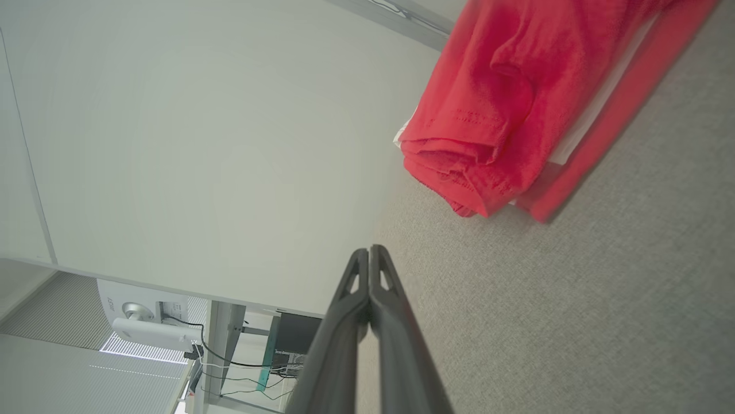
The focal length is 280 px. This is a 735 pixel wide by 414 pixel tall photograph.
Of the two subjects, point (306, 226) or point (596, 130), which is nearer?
point (596, 130)

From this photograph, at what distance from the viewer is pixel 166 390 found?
205.4 centimetres

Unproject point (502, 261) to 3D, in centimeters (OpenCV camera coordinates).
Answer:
(9.7, 2.3, 20.2)

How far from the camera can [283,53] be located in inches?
26.02

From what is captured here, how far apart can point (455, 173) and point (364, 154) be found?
63.4 centimetres

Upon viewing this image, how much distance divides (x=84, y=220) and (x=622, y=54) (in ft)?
3.917

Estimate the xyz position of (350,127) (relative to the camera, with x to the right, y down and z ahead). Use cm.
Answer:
(-4.6, -27.6, 75.9)

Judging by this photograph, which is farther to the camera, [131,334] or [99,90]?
[131,334]

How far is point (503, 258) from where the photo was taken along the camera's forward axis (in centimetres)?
20.2

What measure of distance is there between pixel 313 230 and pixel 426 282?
0.672m

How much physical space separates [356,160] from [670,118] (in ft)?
2.348

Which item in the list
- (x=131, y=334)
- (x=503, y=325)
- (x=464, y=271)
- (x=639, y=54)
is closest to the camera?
(x=639, y=54)

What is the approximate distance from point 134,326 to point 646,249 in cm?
167.8

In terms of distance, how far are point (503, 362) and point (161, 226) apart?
38.76 inches

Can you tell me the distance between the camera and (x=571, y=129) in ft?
0.509

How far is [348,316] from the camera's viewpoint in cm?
7.5

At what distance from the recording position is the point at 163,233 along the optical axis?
2.833 feet

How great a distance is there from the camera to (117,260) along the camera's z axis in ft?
2.947

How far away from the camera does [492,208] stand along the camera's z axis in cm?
17.2

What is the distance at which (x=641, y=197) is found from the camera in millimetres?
133

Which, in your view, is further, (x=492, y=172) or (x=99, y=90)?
(x=99, y=90)

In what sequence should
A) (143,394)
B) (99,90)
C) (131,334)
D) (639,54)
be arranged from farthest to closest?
(143,394), (131,334), (99,90), (639,54)

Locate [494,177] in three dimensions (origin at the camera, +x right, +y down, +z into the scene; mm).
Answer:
(76, -32, 168)
